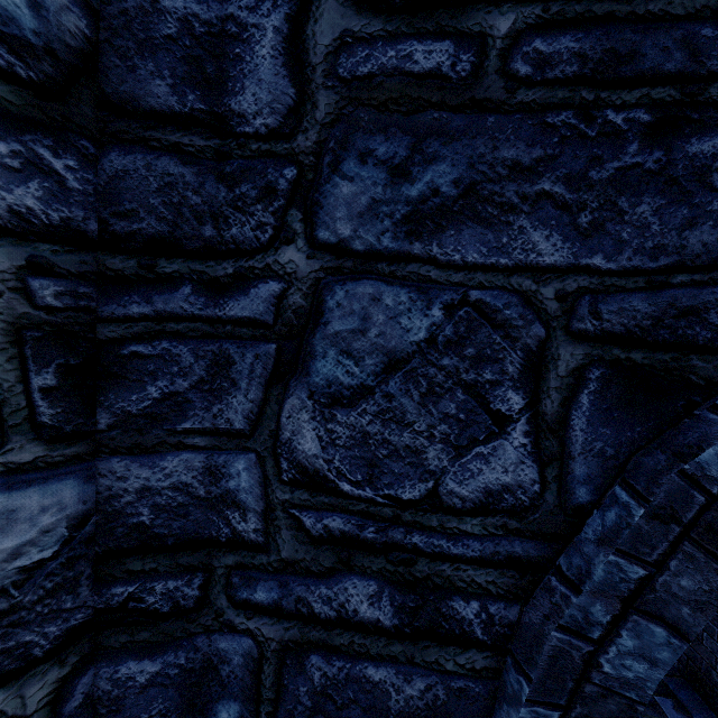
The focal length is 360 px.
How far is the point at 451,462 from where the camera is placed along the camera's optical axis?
1.04m

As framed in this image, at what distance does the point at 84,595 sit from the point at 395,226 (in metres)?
1.36

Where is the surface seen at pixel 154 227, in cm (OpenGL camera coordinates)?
(-58, 38, -103)

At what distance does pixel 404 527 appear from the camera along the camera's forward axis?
1061mm

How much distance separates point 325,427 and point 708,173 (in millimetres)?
1240

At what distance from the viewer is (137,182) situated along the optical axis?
1007 millimetres

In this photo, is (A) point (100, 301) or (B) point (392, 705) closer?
(A) point (100, 301)

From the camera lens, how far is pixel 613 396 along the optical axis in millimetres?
992

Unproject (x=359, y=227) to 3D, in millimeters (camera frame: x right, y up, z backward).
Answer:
(2, 380, -1036)

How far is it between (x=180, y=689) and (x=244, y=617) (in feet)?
0.98

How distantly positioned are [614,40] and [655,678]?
1.66m

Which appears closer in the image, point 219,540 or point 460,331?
point 460,331

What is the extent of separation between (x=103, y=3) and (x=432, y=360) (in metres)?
1.31

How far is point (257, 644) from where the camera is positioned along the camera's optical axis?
112cm

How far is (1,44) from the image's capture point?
797 mm

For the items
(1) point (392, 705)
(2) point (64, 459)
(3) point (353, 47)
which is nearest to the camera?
(2) point (64, 459)

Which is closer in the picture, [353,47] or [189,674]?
[353,47]

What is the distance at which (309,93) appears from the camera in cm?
103

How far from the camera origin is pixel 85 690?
3.37ft

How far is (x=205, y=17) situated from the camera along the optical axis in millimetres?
1034

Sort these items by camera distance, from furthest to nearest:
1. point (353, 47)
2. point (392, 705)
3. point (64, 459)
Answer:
1. point (392, 705)
2. point (353, 47)
3. point (64, 459)

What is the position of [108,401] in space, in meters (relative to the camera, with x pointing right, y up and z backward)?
(-0.71, -0.12, -1.02)

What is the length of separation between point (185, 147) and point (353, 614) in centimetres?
147
